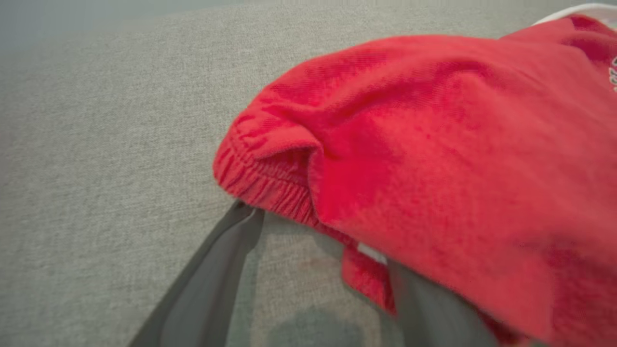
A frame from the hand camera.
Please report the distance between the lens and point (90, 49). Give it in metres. ~0.186 m
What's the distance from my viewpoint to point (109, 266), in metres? ~0.092 m
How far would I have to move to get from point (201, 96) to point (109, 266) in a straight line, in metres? ~0.100 m
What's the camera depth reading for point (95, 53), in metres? ~0.182 m
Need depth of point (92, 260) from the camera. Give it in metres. ~0.094 m
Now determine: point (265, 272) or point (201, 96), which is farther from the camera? point (201, 96)
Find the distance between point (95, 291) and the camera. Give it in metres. ~0.088 m
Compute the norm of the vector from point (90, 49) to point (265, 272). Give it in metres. ~0.235 m
